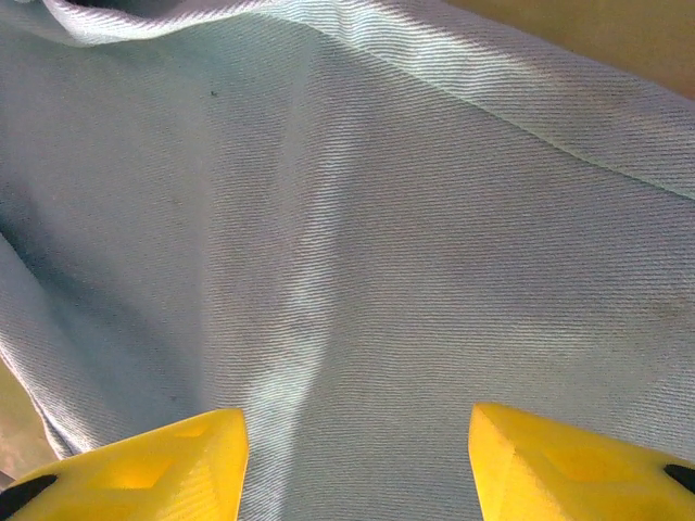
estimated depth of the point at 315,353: 17.8 cm
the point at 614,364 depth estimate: 14.2 cm
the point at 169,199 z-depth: 19.2 cm
